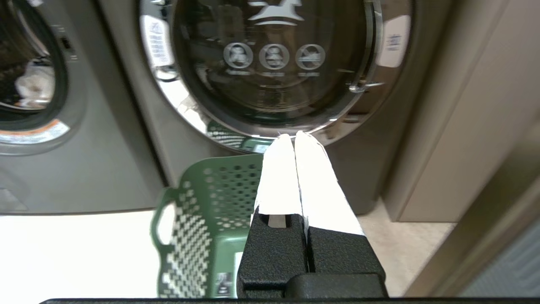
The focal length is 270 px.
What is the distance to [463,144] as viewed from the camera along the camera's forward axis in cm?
68.1

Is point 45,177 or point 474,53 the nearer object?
point 474,53

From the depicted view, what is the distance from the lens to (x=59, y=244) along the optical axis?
862 mm

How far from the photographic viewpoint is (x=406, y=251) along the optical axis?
32.94 inches

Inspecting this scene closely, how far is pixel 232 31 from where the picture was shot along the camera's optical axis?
0.533 m

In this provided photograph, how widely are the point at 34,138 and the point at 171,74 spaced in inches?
19.14

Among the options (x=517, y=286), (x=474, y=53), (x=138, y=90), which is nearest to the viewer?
(x=517, y=286)

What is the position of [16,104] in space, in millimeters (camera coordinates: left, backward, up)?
(748, -806, 142)

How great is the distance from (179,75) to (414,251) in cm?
83.2

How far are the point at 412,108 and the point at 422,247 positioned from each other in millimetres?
446

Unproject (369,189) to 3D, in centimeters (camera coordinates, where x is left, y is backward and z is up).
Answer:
(-30.7, -83.4, -11.3)

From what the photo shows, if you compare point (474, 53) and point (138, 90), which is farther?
point (138, 90)

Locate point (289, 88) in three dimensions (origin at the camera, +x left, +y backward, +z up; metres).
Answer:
(-0.044, -0.609, 0.141)

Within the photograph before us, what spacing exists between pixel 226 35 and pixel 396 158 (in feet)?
1.979

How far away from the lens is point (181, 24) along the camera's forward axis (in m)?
0.521

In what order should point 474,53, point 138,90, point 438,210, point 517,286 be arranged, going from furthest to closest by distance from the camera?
1. point 438,210
2. point 138,90
3. point 474,53
4. point 517,286

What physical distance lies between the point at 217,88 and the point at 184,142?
0.187m

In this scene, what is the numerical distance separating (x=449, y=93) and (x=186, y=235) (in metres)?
0.685

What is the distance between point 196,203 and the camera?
2.378ft

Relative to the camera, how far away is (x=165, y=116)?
2.179 feet

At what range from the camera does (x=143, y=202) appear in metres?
0.927

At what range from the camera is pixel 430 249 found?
0.837 metres
